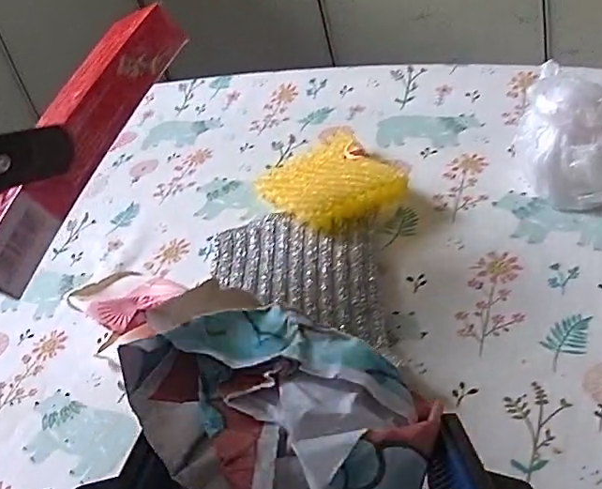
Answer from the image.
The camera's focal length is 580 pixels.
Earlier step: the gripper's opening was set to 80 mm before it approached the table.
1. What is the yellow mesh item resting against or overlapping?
The ribbed silver-grey piece
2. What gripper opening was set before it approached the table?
The gripper opening was set to 80 mm.
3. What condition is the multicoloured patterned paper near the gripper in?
Crumpled
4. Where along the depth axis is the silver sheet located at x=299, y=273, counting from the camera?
Around 26.9 cm.
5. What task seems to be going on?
The gripper seems to be picking up or moving crumpled paper and other scraps on a table.
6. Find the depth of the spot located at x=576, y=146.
Around 25.0 cm.
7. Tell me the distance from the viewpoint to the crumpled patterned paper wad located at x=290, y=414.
Around 10.5 cm.
